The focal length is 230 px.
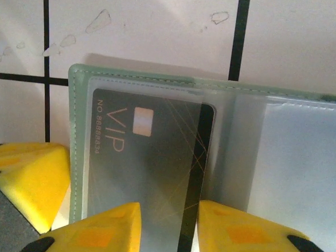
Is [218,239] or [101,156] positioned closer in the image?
[218,239]

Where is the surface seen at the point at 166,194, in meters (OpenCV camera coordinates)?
(-0.001, 0.028, 0.092)

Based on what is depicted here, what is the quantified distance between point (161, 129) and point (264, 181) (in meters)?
0.042

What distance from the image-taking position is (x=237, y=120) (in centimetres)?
7.9

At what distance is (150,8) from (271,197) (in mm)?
88

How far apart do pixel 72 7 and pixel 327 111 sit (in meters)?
0.118

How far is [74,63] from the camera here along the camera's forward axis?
0.115m

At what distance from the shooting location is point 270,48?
0.268 ft

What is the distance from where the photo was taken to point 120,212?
0.259 feet

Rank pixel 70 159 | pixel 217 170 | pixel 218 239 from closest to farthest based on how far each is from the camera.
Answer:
pixel 218 239 < pixel 217 170 < pixel 70 159

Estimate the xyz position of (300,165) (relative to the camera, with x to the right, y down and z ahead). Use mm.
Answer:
(43, 13, 74)

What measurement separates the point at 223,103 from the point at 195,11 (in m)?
0.039

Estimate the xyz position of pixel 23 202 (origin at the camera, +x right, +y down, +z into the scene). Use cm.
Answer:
(-6.0, 3.2, 9.1)

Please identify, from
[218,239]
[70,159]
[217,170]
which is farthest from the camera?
[70,159]

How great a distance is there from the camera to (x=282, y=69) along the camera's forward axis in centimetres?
8.1

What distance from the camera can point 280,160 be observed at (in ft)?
0.249

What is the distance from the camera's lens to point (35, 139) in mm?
134

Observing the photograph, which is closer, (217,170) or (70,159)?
(217,170)

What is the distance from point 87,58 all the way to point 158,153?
6.1 centimetres

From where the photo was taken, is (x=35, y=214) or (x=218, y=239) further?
(x=35, y=214)

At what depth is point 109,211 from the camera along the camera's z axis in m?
0.080

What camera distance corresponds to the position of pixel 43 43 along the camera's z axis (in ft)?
0.399

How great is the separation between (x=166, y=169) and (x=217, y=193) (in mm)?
22
